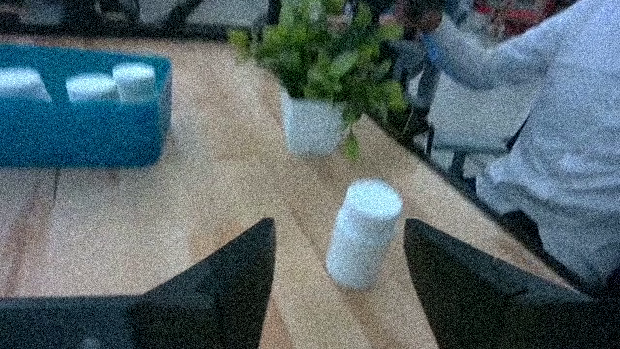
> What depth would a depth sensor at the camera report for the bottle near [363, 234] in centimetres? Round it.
20
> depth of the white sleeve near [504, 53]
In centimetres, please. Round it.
71
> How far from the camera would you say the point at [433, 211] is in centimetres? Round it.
31
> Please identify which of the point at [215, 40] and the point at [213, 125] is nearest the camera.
point at [213, 125]
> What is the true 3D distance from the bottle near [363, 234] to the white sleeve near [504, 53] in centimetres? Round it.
73
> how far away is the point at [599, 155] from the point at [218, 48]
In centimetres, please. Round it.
77
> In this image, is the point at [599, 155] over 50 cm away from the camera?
Yes
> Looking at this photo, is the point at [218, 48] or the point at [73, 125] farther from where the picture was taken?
point at [218, 48]
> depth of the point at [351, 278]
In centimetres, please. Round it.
22
